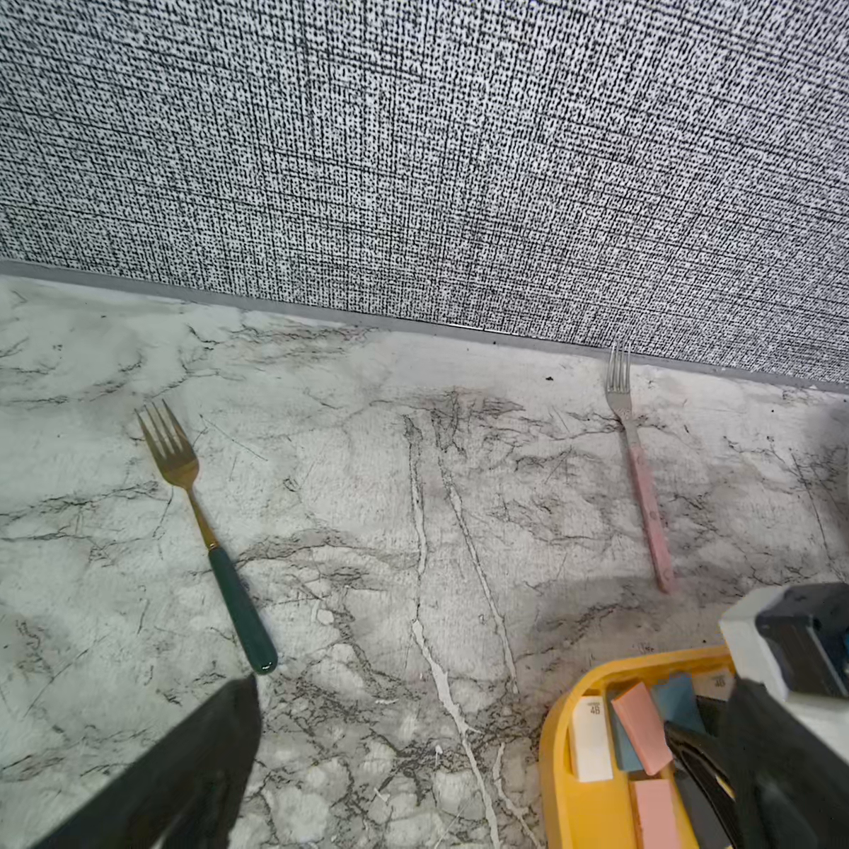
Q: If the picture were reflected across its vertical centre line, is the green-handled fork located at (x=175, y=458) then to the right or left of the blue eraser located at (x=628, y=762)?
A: Right
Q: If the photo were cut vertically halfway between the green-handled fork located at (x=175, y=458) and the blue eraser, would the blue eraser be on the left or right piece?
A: Right
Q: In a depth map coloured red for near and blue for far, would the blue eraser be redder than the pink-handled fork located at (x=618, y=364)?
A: Yes
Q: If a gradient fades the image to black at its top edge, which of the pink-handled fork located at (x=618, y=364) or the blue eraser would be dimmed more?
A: The pink-handled fork
